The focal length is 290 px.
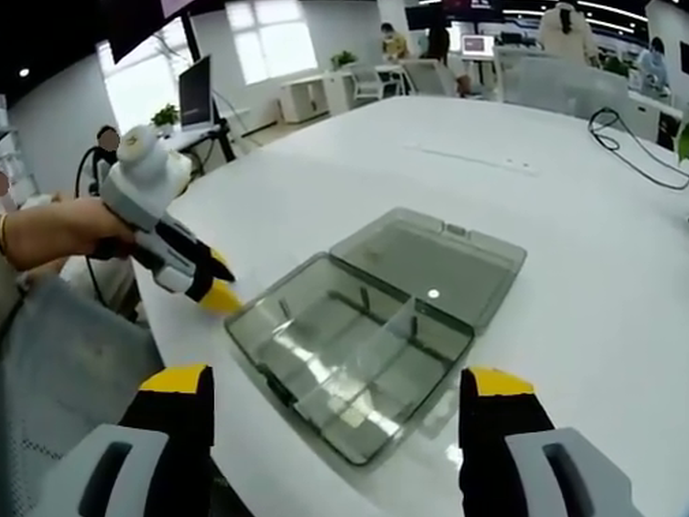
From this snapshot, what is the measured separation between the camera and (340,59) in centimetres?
350.9

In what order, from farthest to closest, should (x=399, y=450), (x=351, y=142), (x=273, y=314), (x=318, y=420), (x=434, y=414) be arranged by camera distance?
(x=351, y=142) → (x=273, y=314) → (x=318, y=420) → (x=399, y=450) → (x=434, y=414)

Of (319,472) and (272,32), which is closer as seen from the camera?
(319,472)

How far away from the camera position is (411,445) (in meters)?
0.164

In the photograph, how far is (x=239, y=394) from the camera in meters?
0.217

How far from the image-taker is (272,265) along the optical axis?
1.144ft

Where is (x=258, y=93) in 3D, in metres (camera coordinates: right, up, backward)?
(-1.478, 2.832, -4.229)

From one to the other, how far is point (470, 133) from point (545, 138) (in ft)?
0.647

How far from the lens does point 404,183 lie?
45.2cm

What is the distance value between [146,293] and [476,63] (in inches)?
119.84

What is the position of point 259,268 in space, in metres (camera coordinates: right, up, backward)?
(-0.106, -0.013, -0.350)

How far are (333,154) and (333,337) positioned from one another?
1.593 ft

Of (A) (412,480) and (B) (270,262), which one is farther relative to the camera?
(B) (270,262)

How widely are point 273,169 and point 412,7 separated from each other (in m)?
3.696

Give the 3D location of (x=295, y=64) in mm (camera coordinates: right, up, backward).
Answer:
(-888, 3534, -4366)

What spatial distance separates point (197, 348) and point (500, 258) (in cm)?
31.5

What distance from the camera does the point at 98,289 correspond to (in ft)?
2.365

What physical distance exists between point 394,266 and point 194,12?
5.429 metres

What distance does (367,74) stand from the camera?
10.040ft

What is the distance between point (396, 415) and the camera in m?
0.183

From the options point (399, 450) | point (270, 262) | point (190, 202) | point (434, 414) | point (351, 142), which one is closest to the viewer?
point (434, 414)

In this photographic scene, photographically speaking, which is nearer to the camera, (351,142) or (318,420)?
(318,420)

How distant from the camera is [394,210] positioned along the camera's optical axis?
331mm
